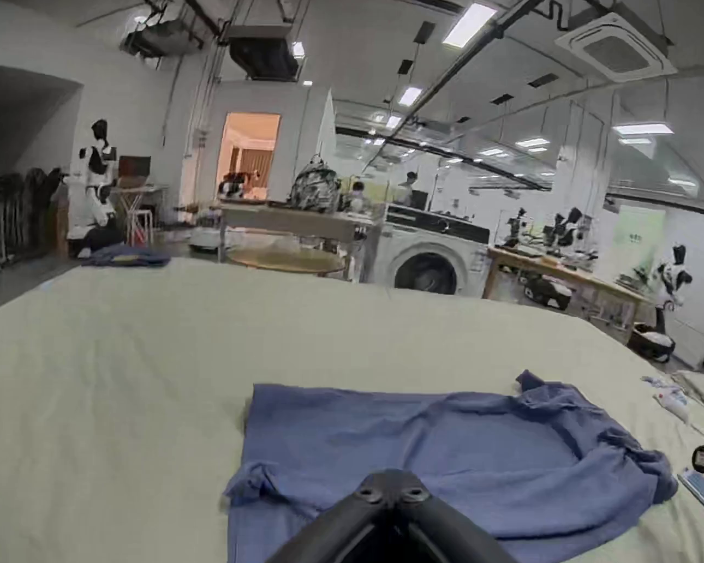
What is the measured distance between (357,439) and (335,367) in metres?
0.183

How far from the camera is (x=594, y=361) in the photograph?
2.338 feet

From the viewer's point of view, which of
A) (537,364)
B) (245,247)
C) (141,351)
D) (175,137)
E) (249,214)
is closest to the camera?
(141,351)

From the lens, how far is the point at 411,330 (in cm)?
72.7

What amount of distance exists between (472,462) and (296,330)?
1.375 ft

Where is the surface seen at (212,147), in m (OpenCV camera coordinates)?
(-2.888, -2.851, 5.776)

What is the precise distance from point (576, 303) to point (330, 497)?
5205 millimetres

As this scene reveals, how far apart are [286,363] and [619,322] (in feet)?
17.827

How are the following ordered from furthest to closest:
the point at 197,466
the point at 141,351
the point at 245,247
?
the point at 245,247 > the point at 141,351 > the point at 197,466

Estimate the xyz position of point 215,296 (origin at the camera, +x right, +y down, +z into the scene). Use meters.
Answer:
(-0.334, 0.027, 0.720)

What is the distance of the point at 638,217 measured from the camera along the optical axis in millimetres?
3764

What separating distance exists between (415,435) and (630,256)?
5699 millimetres

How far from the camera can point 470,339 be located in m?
0.739

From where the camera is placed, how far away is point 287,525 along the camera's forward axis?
0.216 m

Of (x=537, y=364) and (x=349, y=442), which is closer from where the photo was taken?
(x=349, y=442)

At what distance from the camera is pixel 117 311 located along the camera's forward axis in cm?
54.4

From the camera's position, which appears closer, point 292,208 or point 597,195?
point 292,208

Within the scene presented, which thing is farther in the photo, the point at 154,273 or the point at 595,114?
the point at 595,114

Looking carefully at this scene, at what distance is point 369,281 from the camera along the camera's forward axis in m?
1.666

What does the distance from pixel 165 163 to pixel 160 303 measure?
5.959m

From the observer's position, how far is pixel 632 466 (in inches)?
11.18

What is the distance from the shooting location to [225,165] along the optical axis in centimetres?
600.9

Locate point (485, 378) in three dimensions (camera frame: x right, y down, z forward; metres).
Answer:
(0.262, 0.186, 0.548)
